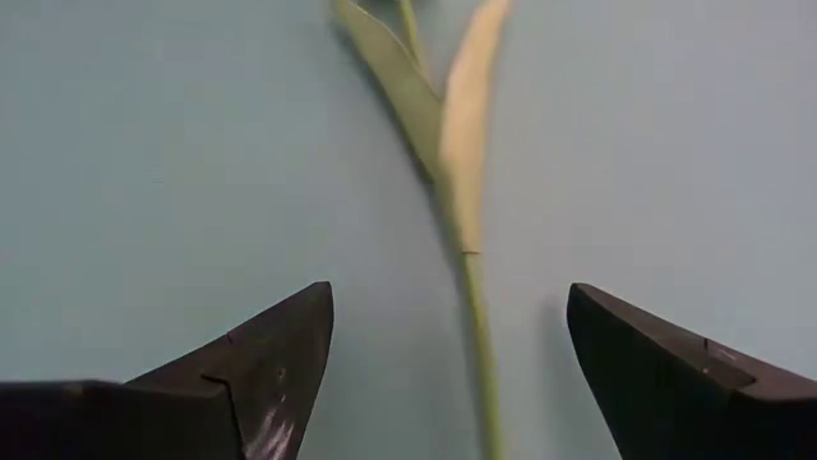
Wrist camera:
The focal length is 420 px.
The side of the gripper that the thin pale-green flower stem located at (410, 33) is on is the left.
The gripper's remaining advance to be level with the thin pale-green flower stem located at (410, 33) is 6.8 centimeters.
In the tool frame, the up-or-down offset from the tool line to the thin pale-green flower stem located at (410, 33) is 7.0 centimeters up.
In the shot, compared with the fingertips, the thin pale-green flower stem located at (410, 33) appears higher.
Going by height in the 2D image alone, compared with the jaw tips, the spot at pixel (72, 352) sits lower.
